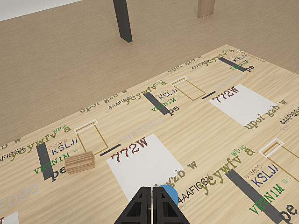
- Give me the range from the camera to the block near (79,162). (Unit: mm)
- Looking through the camera, the block near (79,162) is about 460mm away.
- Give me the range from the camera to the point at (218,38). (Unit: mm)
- Looking through the camera, the point at (218,38) is about 2218mm away.
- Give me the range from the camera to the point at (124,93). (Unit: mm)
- Looking through the camera, the point at (124,93) is about 677mm away.
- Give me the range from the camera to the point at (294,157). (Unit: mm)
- Looking through the camera, the point at (294,157) is about 451mm away.
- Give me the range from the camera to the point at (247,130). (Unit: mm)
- Looking through the camera, the point at (247,130) is about 517mm away.
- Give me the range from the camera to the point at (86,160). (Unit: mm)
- Looking through the camera, the point at (86,160) is about 464mm away.
